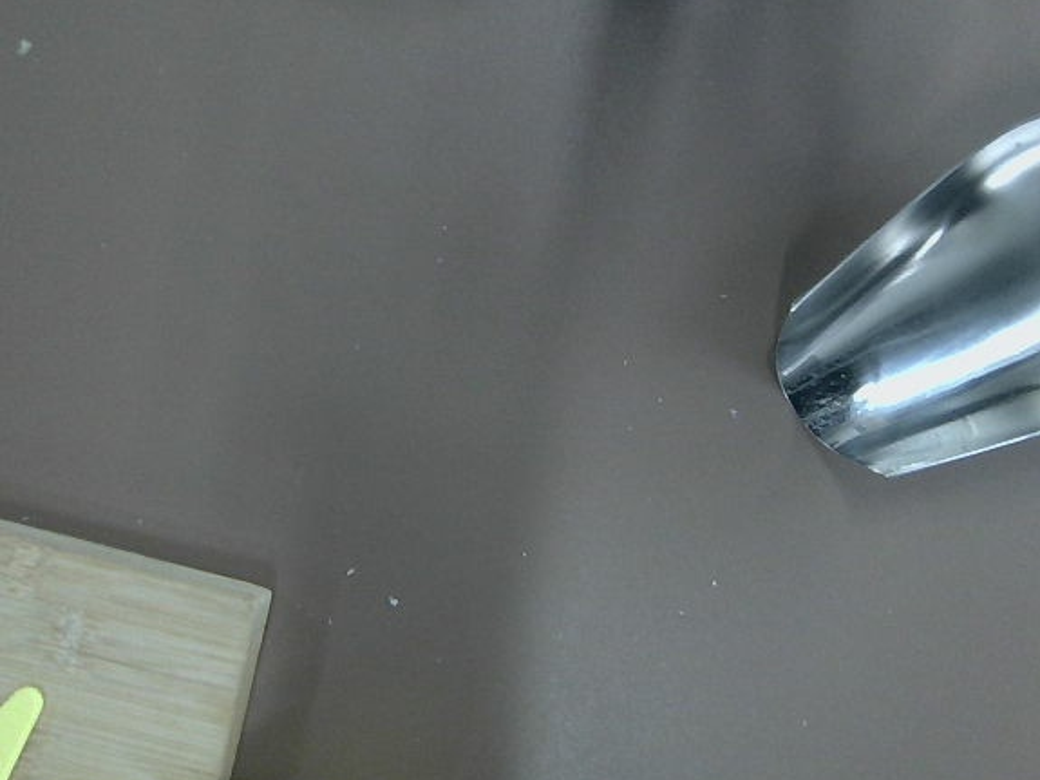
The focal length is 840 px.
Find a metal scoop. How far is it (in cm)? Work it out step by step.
Location: (977, 350)
Edge pixels: (944, 174), (1028, 438)
Span in the image = sqrt((1028 - 944)^2 + (438 - 174)^2) = 277 px
Physical span: about 9.5 cm
Distance from the camera = focal length * physical span / span in the image = 840 * 9.5 / 277 = 28.8 cm
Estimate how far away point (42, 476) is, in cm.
31.1
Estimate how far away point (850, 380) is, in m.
0.29
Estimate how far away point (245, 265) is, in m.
0.31
